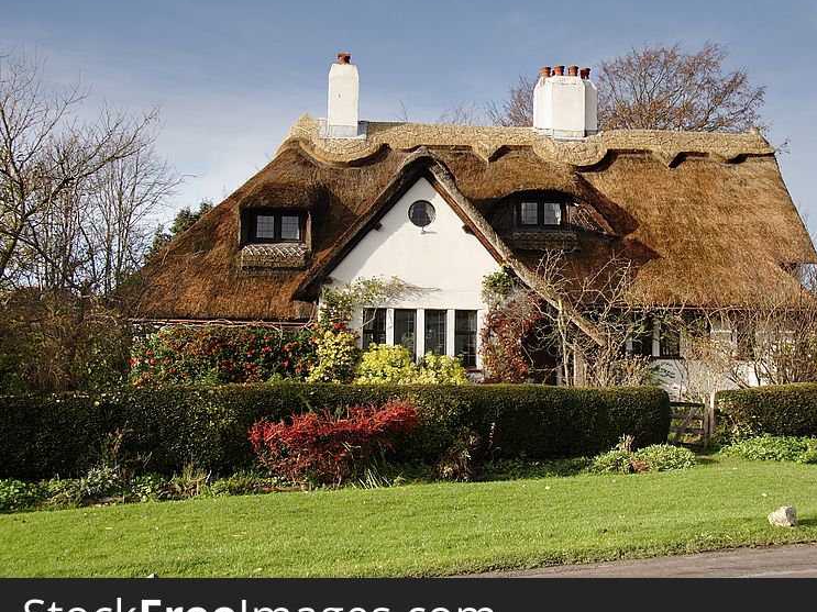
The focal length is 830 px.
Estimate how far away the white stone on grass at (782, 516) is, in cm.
925.0
